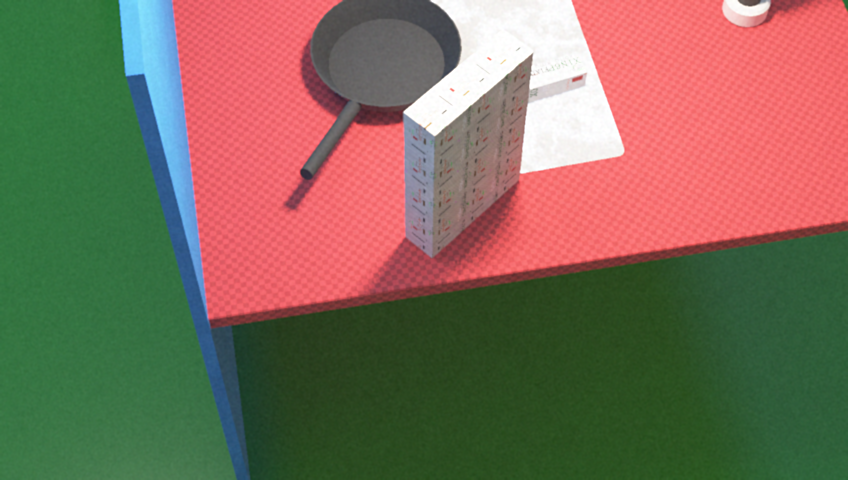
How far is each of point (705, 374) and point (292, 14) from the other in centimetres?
103.5

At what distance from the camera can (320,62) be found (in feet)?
7.308

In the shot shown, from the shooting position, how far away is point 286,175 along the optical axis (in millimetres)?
2143

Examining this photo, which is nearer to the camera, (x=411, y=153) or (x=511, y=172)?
(x=411, y=153)

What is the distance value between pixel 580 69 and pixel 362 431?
0.814 meters

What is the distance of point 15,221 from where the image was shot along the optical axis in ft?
9.304

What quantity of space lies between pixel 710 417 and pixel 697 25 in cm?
75.2

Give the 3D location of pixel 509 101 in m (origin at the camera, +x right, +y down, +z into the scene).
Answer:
(0.117, -0.190, 1.927)

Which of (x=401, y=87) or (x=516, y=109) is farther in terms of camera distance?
(x=401, y=87)

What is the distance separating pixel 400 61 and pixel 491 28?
166 mm

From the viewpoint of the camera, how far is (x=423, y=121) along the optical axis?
1.821 m

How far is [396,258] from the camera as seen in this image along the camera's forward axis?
2065mm

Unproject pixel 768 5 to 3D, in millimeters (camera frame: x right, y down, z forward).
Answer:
(561, -382, 2289)

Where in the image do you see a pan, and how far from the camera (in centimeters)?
(380, 59), 226.0 centimeters

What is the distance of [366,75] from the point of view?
224.2 cm

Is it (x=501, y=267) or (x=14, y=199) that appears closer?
(x=501, y=267)

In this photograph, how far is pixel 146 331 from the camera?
106.41 inches

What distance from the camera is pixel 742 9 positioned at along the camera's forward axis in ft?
7.483
